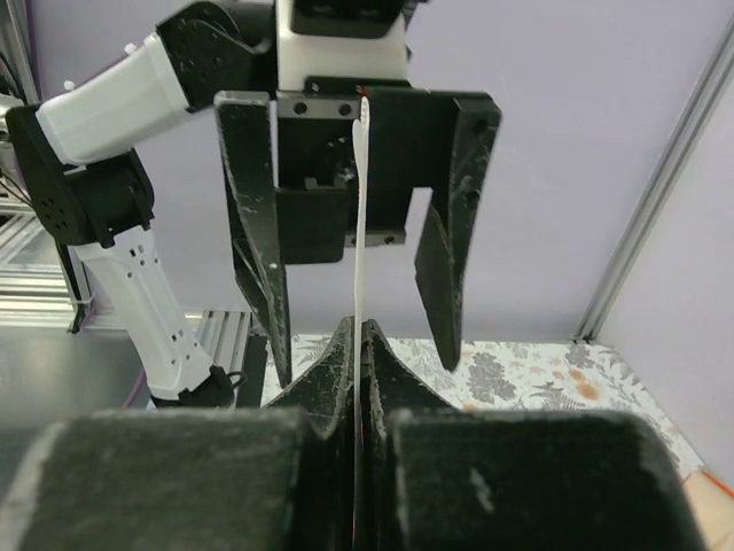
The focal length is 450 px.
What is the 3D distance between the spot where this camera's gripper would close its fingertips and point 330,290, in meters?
0.733

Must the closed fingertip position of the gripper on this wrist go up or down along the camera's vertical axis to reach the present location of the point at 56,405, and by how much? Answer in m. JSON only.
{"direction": "down", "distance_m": 0.171}

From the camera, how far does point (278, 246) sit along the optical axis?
19.3 centimetres

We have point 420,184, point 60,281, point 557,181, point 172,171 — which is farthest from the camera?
point 60,281

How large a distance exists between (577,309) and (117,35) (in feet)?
3.160

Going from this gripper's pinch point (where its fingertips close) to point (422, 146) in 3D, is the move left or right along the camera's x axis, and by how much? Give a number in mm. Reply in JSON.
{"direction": "right", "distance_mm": 29}

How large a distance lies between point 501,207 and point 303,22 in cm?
69.4

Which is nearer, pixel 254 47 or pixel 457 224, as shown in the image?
pixel 457 224

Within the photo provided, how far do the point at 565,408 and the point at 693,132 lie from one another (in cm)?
50.8

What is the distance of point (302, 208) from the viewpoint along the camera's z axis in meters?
0.227

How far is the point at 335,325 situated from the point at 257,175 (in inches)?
29.62

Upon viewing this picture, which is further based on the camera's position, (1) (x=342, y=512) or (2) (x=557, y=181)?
(2) (x=557, y=181)

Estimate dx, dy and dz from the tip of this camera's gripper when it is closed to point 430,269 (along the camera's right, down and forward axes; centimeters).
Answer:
(3.6, -2.2, 8.4)

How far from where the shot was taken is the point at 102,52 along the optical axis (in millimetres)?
616

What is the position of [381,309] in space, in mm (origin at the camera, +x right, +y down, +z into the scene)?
(33, 65, 915)

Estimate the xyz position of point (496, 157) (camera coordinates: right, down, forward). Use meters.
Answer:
(0.222, -0.202, 0.761)

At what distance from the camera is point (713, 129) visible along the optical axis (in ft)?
2.333

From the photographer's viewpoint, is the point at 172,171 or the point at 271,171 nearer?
the point at 271,171

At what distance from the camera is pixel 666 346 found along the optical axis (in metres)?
0.796

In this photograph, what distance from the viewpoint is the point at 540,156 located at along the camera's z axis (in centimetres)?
76.7

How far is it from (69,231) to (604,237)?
0.873 m

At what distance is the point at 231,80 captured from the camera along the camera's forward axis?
0.279 metres

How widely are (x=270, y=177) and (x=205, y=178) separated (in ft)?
1.960

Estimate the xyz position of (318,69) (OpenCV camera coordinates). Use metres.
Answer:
(-0.021, -0.092, 0.197)

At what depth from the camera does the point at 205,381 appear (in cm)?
54.3

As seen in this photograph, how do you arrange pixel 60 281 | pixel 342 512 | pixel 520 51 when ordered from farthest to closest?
pixel 60 281 → pixel 520 51 → pixel 342 512

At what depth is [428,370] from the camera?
32.07 inches
